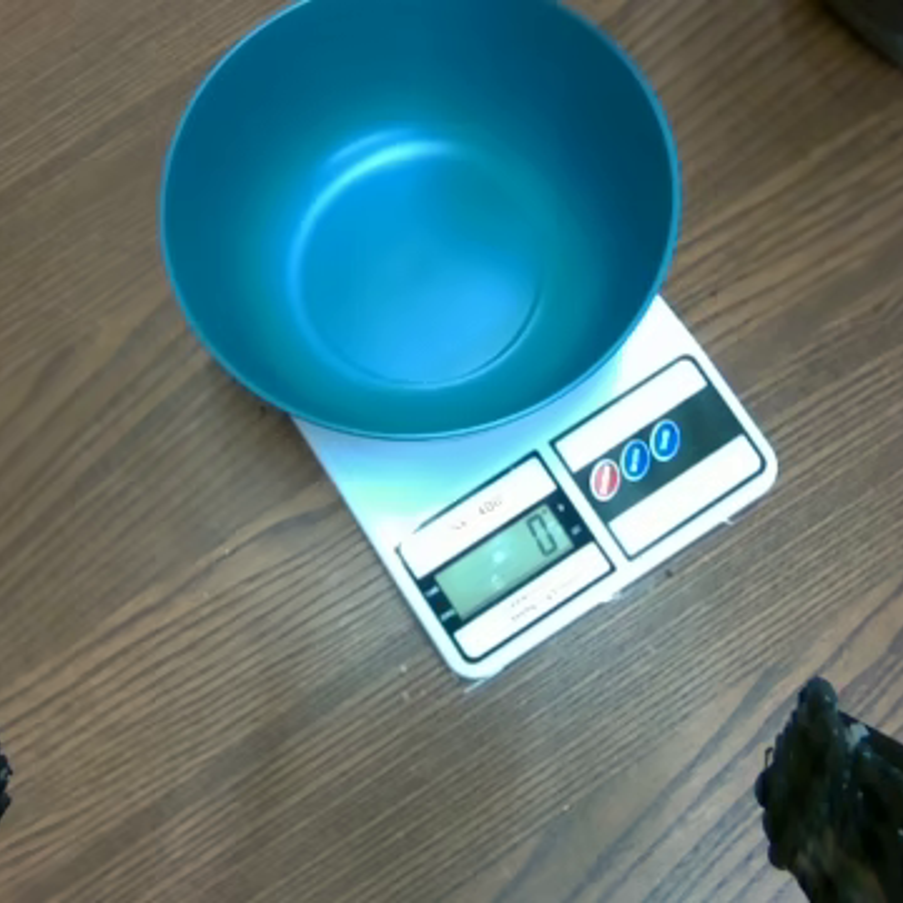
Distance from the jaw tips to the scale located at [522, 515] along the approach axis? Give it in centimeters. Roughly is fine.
20 centimeters in the pointing direction.

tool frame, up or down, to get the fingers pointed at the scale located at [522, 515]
In the gripper frame, the vertical direction toward the scale located at [522, 515] is down.

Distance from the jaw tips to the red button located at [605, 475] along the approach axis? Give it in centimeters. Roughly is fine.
21 centimeters in the pointing direction.

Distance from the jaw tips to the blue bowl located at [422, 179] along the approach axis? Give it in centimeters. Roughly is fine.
28 centimeters in the pointing direction.

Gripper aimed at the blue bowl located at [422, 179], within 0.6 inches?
nope

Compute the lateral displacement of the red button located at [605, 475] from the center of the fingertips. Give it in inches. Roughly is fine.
3 inches right to line up with the red button located at [605, 475].

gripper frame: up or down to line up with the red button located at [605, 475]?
In the gripper frame, pointing straight at the red button located at [605, 475] requires the gripper to move down.

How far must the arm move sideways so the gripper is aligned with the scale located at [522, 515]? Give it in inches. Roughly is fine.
2 inches right, approximately.

